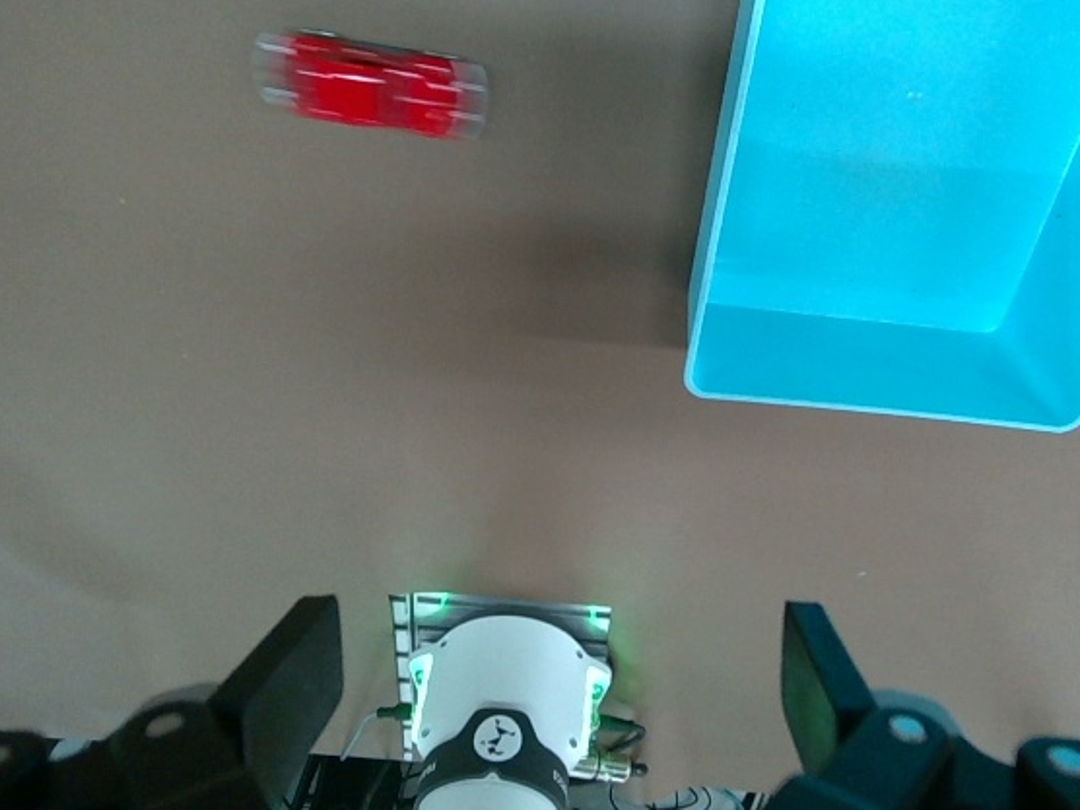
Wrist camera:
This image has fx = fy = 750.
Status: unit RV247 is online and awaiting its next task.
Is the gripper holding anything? No, it's empty.
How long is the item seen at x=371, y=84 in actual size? 13.3 cm
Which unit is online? Unit RV247 is online.
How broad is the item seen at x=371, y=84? 4.7 cm
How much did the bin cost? I can't tell the bin's price from a photo.
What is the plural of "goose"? The plural of "goose" is "geese".
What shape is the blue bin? The blue bin is rectangular with rounded corners.
